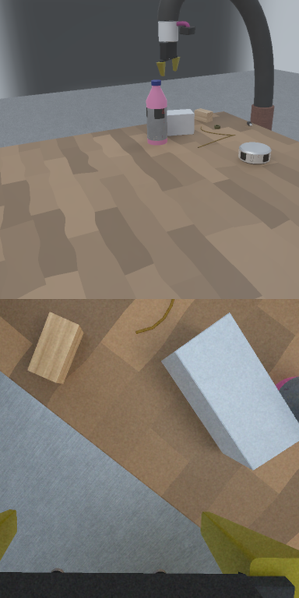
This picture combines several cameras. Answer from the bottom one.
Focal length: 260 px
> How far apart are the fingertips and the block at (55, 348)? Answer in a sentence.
The block at (55, 348) is 7.6 inches away.
